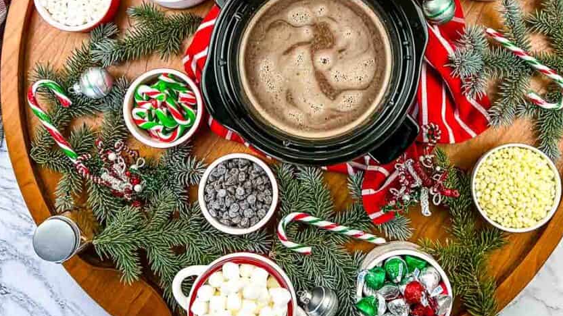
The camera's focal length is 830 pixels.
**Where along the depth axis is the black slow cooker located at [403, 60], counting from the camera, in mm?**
Roughly 784 mm.

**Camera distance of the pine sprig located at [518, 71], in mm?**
Roughly 859 mm.

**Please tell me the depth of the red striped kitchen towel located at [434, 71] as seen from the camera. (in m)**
Roughly 0.860 m.

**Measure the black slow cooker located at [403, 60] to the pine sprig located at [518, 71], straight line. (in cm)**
Roughly 14.6 cm.

